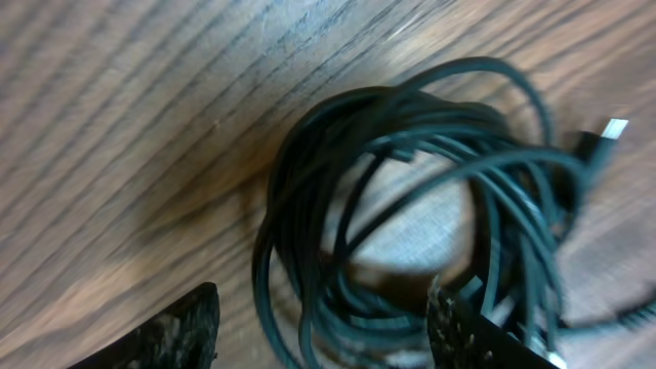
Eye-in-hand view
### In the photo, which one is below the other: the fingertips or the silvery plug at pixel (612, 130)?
the fingertips

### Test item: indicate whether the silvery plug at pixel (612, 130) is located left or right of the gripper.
right

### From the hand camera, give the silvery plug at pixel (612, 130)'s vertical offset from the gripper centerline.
up by 36 mm

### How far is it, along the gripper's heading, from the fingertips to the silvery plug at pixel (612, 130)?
approximately 49 mm

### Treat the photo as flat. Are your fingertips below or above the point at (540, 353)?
above

